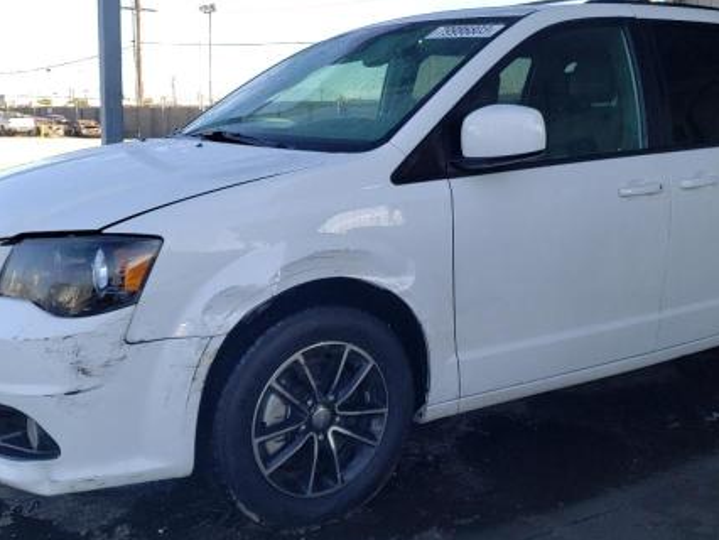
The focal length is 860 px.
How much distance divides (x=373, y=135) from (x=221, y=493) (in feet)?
4.43

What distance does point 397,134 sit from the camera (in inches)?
120

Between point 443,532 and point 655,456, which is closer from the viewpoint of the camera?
point 443,532

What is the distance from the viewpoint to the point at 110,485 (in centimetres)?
270

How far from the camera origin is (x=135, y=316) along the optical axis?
2.59m

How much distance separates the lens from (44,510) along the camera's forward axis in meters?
3.24

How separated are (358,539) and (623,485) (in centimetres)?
113

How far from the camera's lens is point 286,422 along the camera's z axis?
9.59 ft

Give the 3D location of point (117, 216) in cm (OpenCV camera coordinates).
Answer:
(-73, -16, 264)

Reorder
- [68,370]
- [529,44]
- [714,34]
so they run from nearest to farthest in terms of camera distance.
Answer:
[68,370], [529,44], [714,34]

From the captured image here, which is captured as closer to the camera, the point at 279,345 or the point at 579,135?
the point at 279,345

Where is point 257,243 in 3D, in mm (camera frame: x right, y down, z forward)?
(-319, -82, 2717)

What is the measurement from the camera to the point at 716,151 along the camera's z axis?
382 centimetres

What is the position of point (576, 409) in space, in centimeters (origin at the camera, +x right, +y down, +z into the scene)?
(107, 69, 421)

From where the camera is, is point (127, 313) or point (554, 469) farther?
point (554, 469)

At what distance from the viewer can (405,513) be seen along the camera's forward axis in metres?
3.15

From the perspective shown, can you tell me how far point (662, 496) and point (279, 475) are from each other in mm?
1474

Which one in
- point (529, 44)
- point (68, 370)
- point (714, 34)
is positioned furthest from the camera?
point (714, 34)

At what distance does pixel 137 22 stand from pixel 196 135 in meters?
48.5

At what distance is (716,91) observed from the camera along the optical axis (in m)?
3.91

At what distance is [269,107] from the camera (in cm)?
384

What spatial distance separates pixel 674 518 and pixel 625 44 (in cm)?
196

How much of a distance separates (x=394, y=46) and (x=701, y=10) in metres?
1.49
